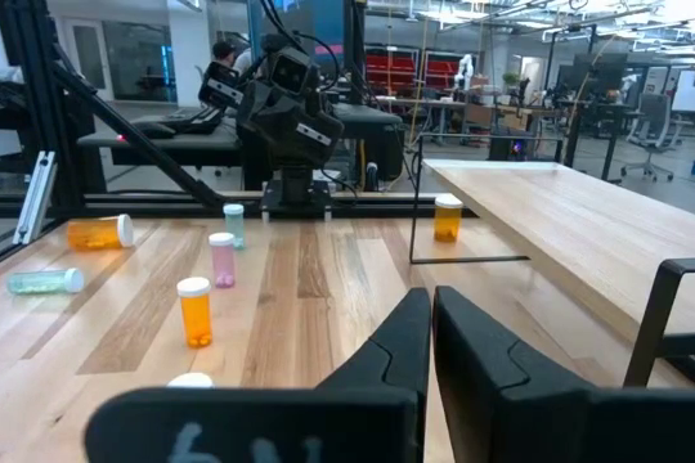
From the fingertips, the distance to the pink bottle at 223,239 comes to 41.4 cm.
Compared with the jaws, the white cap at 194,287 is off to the left.
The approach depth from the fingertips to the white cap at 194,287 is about 23.0 cm.
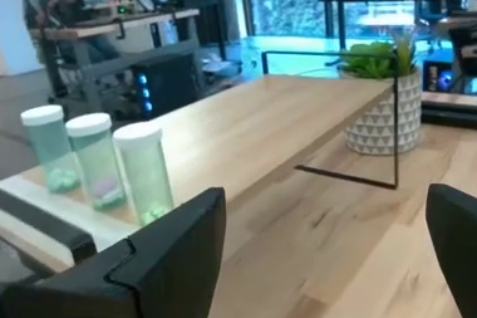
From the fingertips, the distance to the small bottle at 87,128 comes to 20.4 cm.
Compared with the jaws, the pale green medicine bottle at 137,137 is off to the left.
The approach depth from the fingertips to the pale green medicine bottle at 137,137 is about 11.9 cm.
